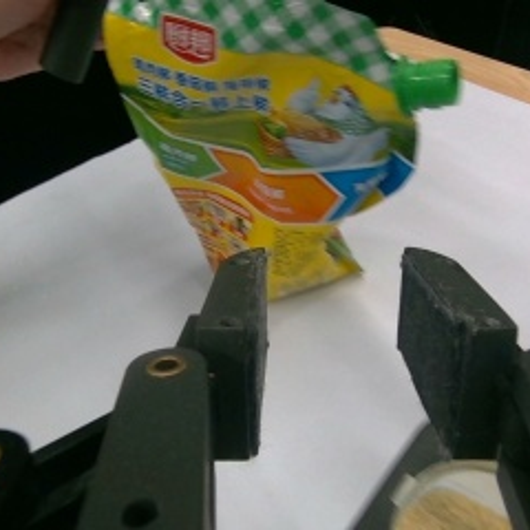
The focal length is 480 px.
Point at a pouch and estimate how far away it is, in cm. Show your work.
Position in the image: (272, 142)
Opposite edges: (105, 36), (388, 195)
Span in the image = sqrt((388 - 105)^2 + (195 - 36)^2) = 325 px
Physical span: about 13.9 cm
Depth = focal length * physical span / span in the image = 480 * 13.9 / 325 = 20.5 cm
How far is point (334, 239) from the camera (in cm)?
30.6
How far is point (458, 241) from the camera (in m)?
0.33
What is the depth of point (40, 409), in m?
0.29
